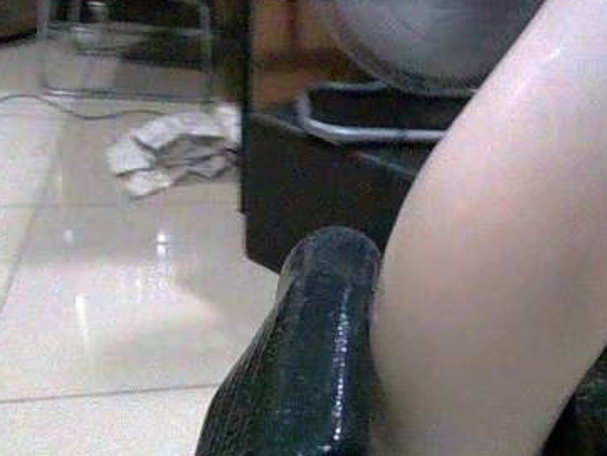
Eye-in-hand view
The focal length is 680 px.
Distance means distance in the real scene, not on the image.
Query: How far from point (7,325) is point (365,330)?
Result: They're about 115 cm apart.
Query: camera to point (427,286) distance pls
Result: The camera is 6 cm from point (427,286).
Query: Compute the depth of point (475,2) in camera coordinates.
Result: Looks like 99 cm.
